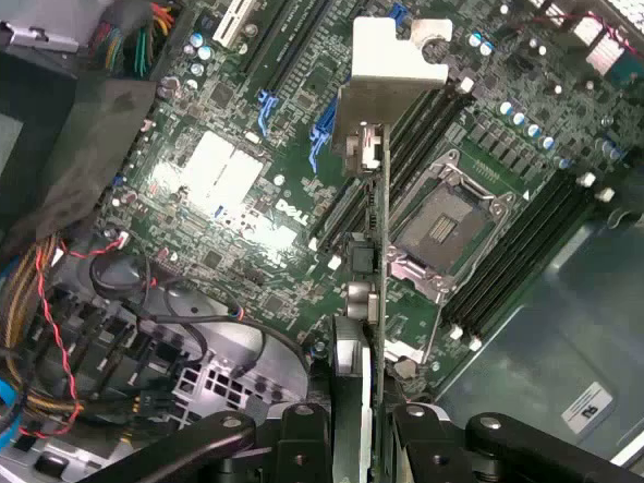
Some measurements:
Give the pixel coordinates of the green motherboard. x=214, y=172
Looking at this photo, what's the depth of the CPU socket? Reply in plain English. 340 millimetres or so.
